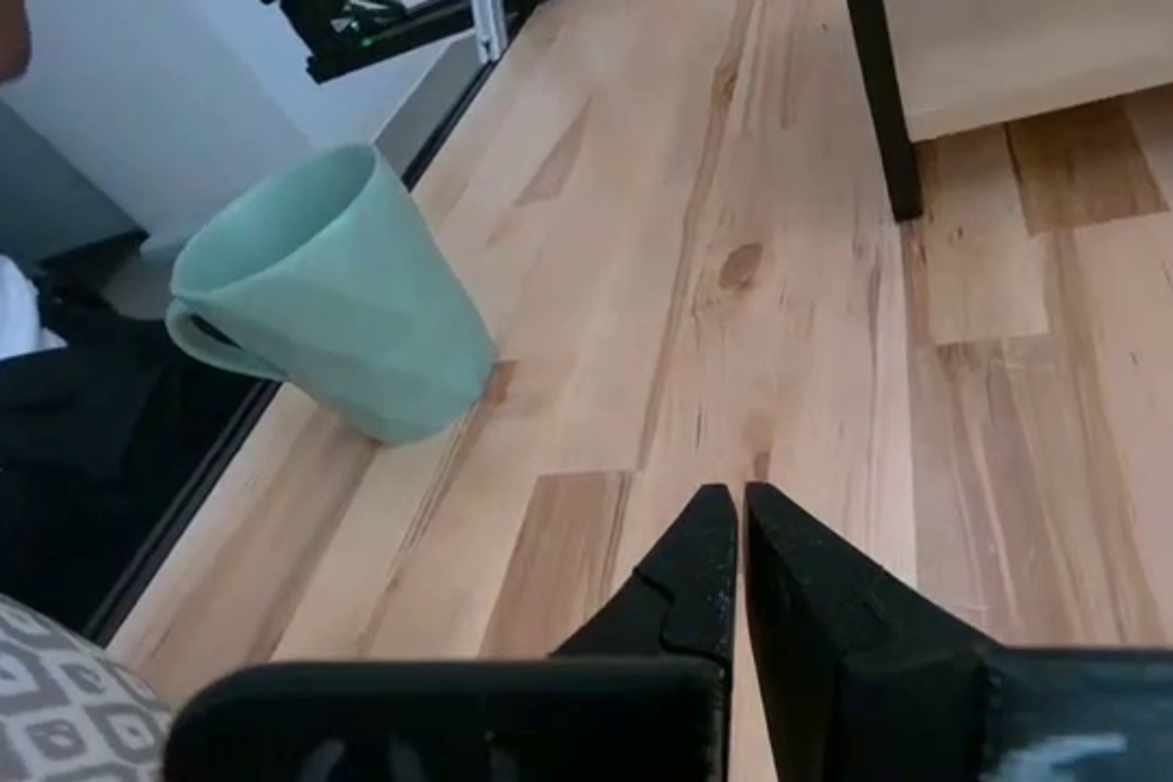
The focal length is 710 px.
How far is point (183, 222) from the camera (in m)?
3.014
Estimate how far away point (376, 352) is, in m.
0.264
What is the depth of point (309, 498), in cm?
30.3
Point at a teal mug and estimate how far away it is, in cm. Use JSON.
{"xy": [313, 272], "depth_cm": 23.4}
